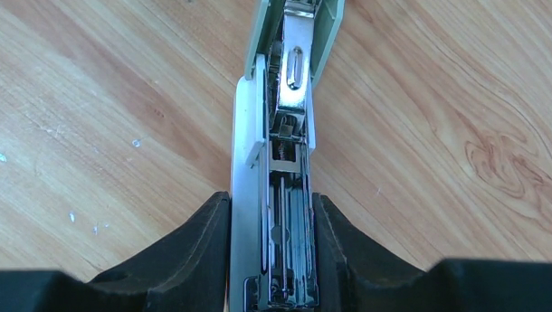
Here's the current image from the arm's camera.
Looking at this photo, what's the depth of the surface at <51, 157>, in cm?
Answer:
15.6 cm
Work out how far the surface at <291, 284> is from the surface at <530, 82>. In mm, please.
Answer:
178 mm
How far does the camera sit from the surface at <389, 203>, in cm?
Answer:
19.3 cm
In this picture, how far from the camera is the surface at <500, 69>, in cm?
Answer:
20.2 cm
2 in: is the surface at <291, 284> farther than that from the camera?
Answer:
yes
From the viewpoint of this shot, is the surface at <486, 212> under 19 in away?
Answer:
yes
